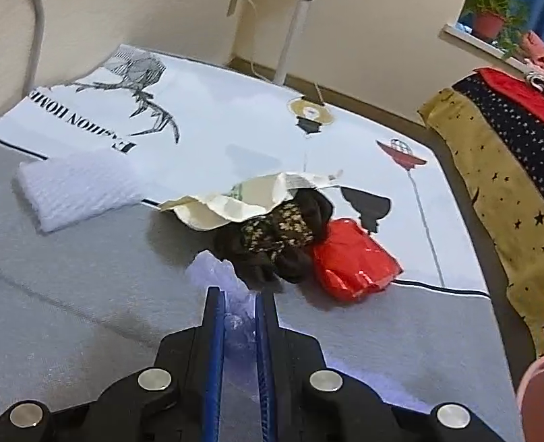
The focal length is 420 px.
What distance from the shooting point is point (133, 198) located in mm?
300

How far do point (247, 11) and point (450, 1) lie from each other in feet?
2.559

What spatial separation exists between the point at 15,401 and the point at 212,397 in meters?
0.148

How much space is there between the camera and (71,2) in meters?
0.356

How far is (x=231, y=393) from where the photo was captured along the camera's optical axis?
208 millimetres

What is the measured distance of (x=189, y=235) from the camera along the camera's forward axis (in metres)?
0.298

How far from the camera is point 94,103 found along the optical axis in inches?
15.41

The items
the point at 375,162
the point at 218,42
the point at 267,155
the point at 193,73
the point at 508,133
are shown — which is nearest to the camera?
the point at 267,155

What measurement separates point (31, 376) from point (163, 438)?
0.501 feet

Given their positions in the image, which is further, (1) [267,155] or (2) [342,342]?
(1) [267,155]

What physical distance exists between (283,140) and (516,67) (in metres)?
1.429

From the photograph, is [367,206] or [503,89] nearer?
[367,206]

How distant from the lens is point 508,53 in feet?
4.474

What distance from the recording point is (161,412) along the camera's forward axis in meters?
0.072

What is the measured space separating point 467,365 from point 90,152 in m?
0.333

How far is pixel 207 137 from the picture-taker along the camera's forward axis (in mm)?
421

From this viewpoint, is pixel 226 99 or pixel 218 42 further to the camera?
pixel 218 42

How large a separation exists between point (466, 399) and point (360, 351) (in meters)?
0.085

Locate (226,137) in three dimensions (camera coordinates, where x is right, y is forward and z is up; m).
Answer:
(-0.048, 0.434, 0.089)

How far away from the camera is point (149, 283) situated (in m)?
0.250

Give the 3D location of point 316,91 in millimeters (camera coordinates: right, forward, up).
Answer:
(172, 1508, 483)

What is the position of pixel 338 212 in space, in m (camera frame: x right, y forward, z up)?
(0.061, 0.379, 0.007)

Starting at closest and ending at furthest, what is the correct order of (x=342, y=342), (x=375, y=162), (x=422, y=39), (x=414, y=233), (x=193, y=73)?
1. (x=342, y=342)
2. (x=414, y=233)
3. (x=375, y=162)
4. (x=193, y=73)
5. (x=422, y=39)
